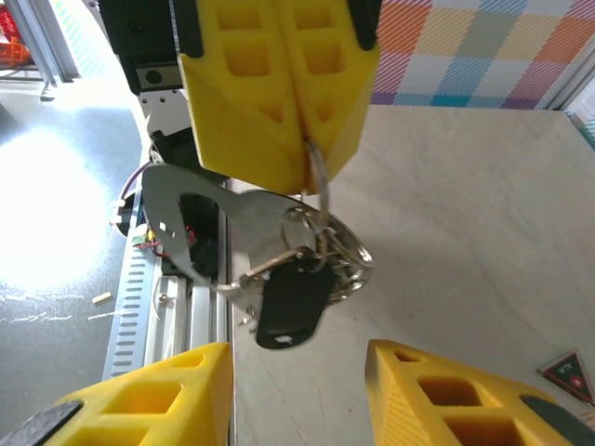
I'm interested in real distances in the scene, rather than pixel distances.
point (32, 123) → point (73, 362) length: 16.0 inches
point (376, 386) vs point (73, 362) closest: Point (376, 386)
point (32, 123) depth from viewpoint: 22.8 inches
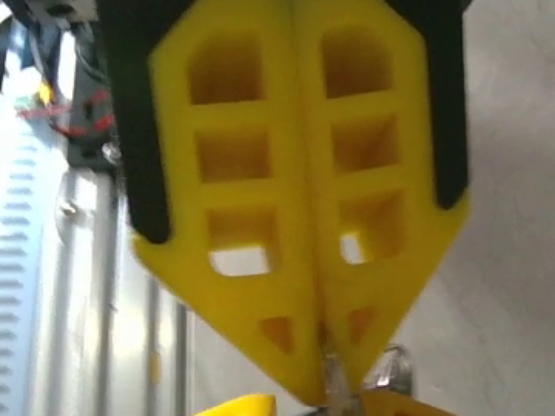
point (364, 97) → point (509, 338) length: 15.2 inches
point (364, 97) vs point (509, 338) closest: Point (364, 97)
point (532, 3) depth from viewpoint: 20.9 inches
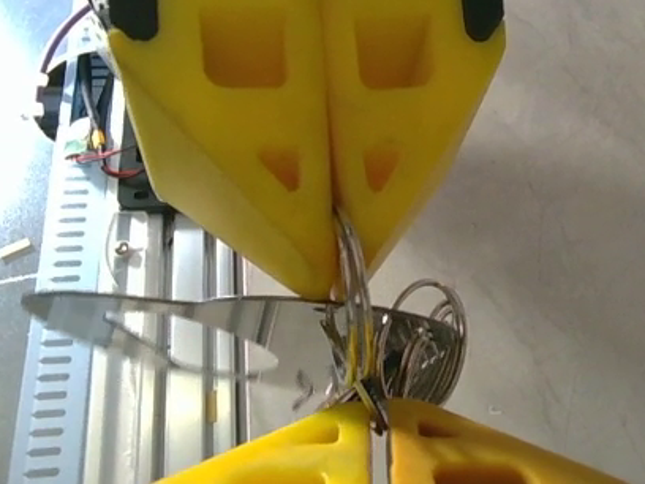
point (199, 405) → the slotted metal rail at (52, 453) length: 3.5 inches
point (199, 405) vs point (367, 171) closest: Point (367, 171)
the slotted metal rail at (52, 453) depth from viewpoint: 15.5 inches
